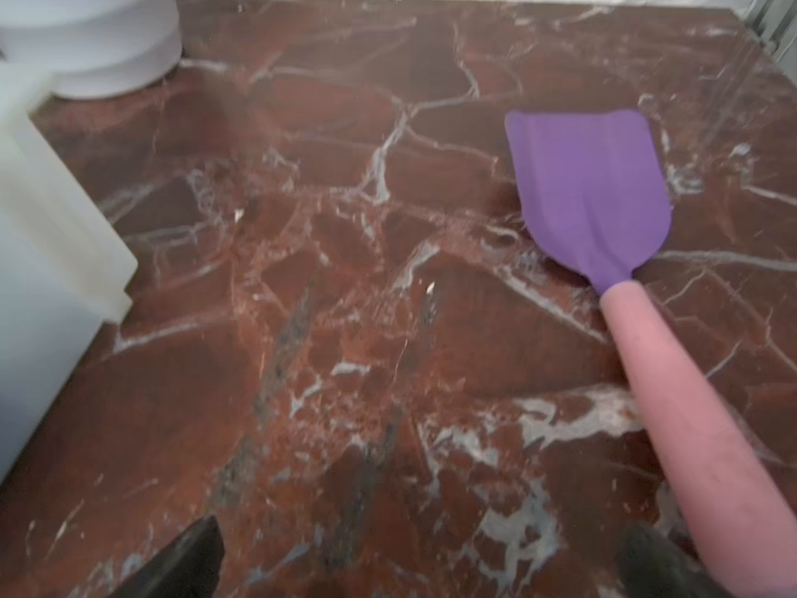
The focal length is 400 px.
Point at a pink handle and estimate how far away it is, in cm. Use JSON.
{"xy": [760, 558], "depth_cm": 9.8}
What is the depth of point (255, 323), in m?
0.168
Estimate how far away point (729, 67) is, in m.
0.284
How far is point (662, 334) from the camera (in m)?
0.145
